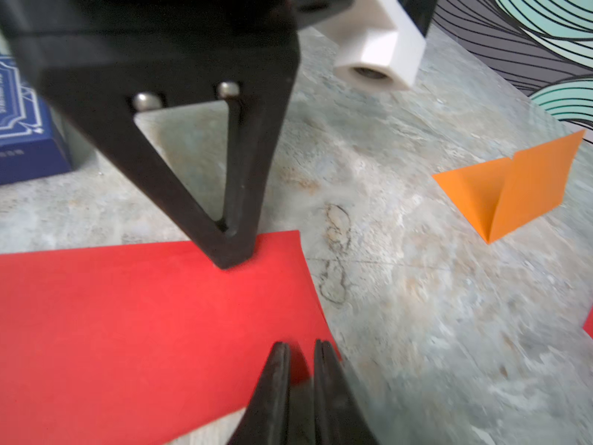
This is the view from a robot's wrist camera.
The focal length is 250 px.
Looking at the surface at (127, 349) and the surface at (555, 375), the camera sits closer to the surface at (127, 349).
Looking at the surface at (531, 227) and the surface at (284, 249), the camera sits closer to the surface at (284, 249).
Relative to the camera, the surface at (91, 236) sits at a depth of 4.2 in.
Measured from the camera, the surface at (96, 223) is 4.3 in away.
Along the camera's viewing axis, the surface at (359, 339) is 4.4 in out.
